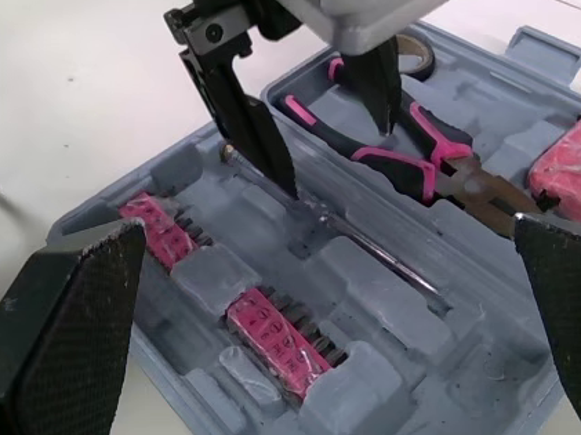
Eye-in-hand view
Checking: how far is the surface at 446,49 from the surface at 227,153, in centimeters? ~14.9 cm
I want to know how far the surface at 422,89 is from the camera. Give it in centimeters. ~29.8 cm
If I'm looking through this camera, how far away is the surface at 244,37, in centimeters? ~18.0 cm
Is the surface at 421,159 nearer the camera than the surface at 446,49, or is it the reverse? the surface at 421,159
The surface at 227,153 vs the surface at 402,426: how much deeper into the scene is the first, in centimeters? ~8.1 cm
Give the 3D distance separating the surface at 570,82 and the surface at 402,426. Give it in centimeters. ~20.4 cm
